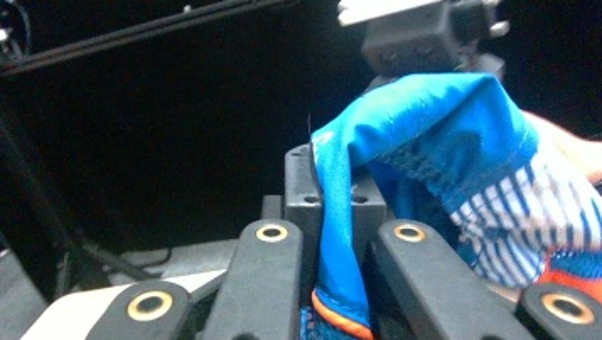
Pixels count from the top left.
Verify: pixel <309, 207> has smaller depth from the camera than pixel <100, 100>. yes
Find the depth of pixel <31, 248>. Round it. 125 cm
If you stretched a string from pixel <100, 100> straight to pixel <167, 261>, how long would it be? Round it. 74 cm
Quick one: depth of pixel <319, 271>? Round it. 8 cm
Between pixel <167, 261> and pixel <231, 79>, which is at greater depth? pixel <167, 261>
